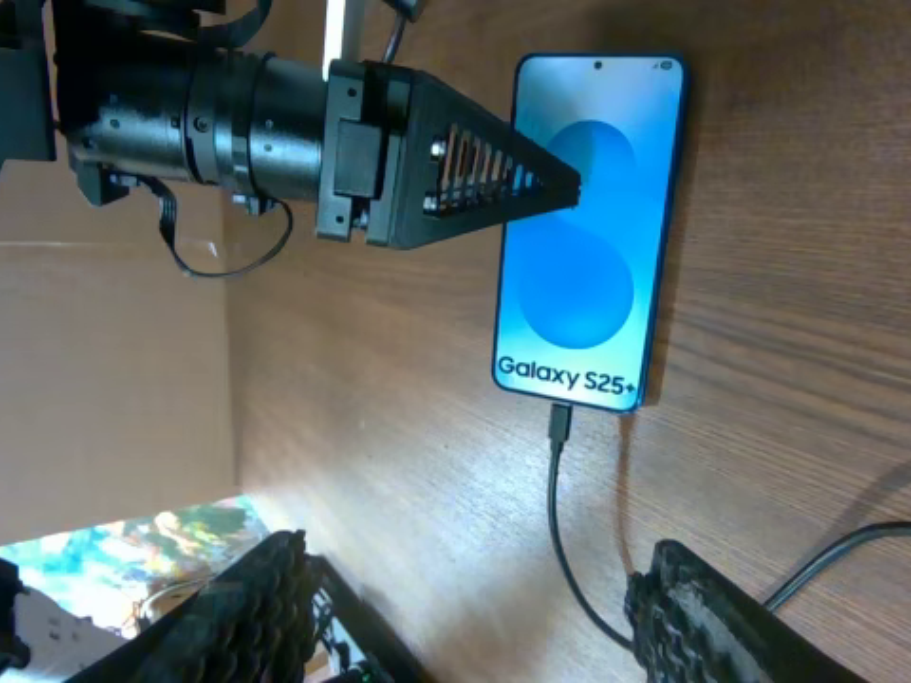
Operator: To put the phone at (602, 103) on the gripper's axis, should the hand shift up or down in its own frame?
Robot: up
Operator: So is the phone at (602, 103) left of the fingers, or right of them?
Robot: right
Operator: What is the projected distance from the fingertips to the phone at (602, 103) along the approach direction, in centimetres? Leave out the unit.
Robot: 22
